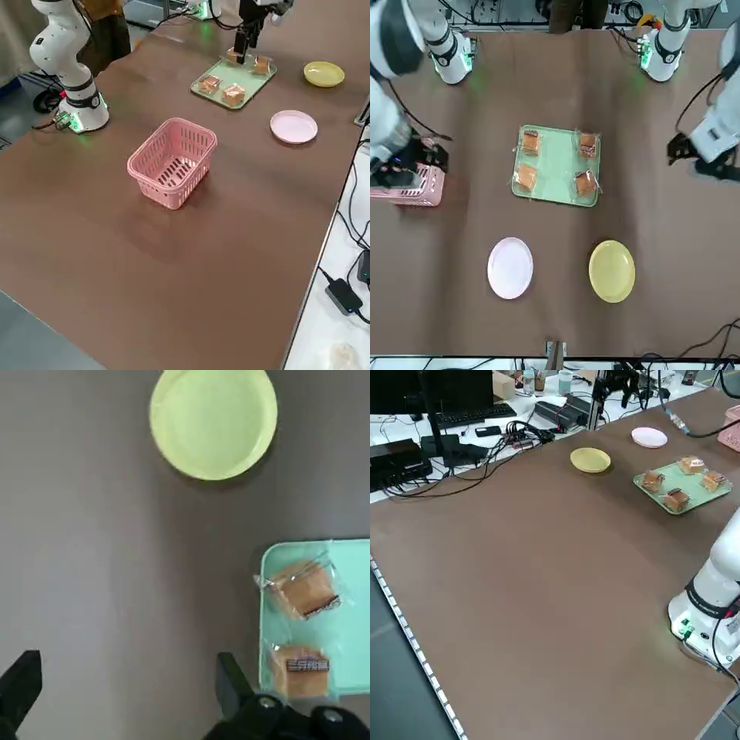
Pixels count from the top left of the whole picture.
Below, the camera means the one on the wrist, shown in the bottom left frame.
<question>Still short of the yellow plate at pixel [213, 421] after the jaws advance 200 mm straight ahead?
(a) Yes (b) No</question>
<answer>a</answer>
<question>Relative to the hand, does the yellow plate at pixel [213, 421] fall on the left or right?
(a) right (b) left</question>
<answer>a</answer>
